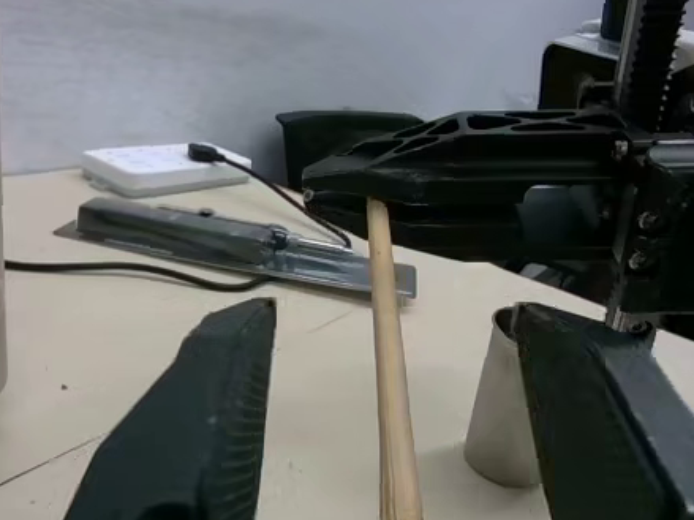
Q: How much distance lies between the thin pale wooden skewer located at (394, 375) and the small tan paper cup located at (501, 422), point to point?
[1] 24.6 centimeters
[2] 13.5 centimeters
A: 1
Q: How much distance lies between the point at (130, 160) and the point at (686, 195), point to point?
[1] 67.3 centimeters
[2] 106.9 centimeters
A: 1
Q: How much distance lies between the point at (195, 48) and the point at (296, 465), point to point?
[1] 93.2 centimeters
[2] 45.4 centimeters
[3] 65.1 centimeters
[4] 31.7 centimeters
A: 3
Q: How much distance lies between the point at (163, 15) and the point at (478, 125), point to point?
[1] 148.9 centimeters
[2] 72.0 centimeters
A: 2
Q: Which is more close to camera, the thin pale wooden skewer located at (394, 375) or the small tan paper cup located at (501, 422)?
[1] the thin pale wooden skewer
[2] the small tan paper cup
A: 1
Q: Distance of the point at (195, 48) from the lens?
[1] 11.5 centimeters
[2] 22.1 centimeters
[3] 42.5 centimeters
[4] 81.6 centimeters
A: 4
